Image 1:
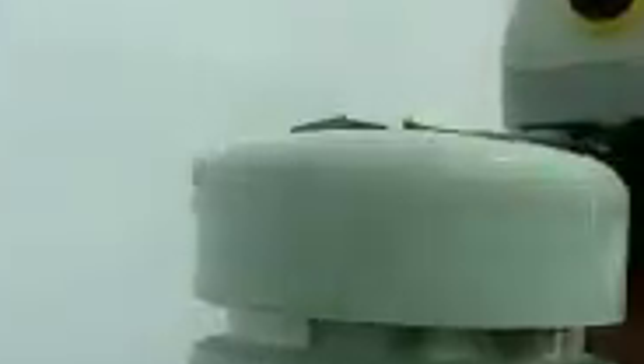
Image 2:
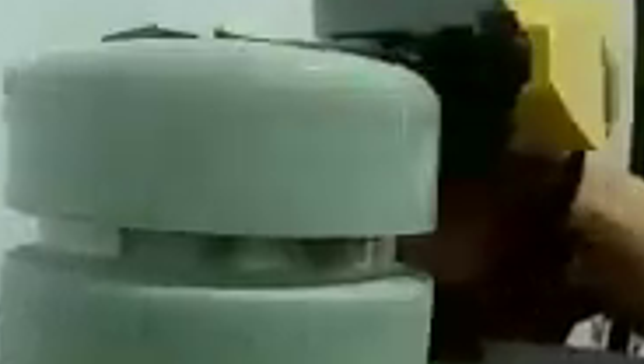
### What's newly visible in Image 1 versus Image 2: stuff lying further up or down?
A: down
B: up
B

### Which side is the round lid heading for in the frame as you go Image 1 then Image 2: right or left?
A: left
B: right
A

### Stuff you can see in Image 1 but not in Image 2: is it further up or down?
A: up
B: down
A

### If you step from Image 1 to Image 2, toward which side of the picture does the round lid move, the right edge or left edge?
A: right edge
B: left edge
B

